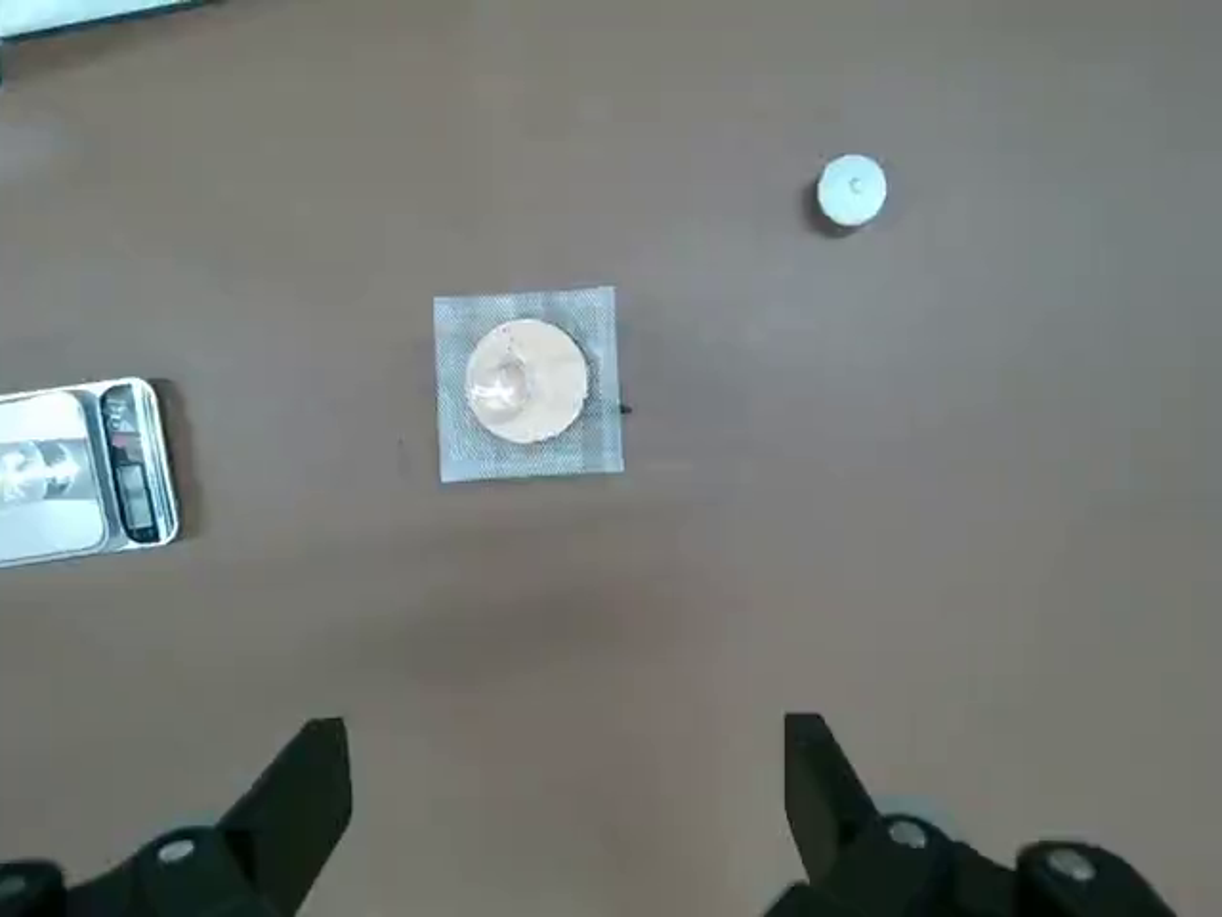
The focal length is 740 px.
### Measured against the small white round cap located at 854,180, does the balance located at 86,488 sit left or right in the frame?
Left

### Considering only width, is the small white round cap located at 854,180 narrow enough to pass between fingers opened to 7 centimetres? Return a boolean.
True

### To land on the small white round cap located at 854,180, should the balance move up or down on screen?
Up

